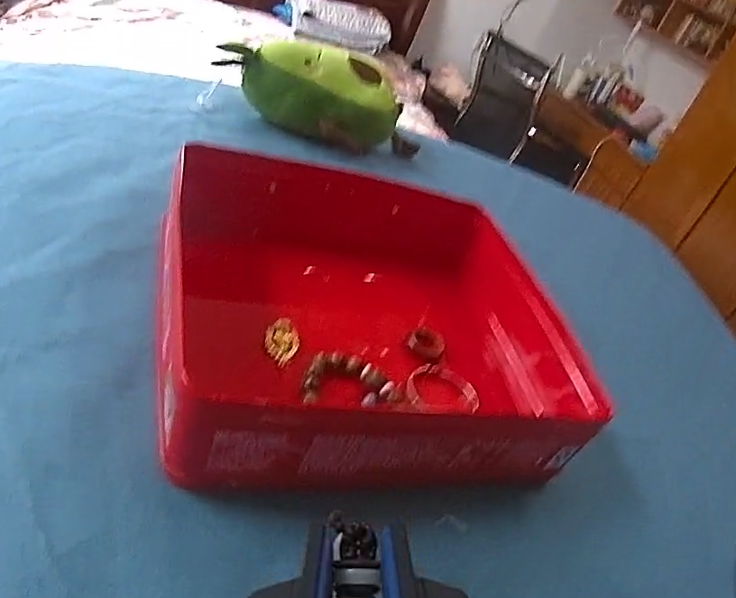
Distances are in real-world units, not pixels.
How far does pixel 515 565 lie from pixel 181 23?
2.220 meters

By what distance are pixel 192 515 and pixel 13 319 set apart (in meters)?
0.153

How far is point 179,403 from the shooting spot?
7.73 inches

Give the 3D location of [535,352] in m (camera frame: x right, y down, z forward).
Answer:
(0.115, 0.034, 0.368)

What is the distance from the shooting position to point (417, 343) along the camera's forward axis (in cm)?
37.3

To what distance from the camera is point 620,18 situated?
109.09 inches

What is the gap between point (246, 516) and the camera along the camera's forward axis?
0.231 m

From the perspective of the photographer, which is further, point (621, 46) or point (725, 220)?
point (621, 46)

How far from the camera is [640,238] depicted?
2.849ft

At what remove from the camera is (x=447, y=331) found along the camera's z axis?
408mm

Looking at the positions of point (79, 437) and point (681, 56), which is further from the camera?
point (681, 56)

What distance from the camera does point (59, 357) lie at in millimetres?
255

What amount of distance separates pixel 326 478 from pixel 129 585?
4.03 inches

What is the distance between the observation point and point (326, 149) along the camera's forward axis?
0.580 m

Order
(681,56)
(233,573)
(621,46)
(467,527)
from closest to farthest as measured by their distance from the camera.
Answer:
(233,573) → (467,527) → (681,56) → (621,46)

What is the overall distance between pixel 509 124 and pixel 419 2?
33.53 inches

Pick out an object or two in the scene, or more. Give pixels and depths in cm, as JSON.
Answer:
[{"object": "green plush toy", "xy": [322, 88], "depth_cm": 54.4}, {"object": "red box", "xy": [381, 449], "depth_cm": 24.1}]

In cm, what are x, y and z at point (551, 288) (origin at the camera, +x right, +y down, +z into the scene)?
(18.5, -1.6, 54.1)
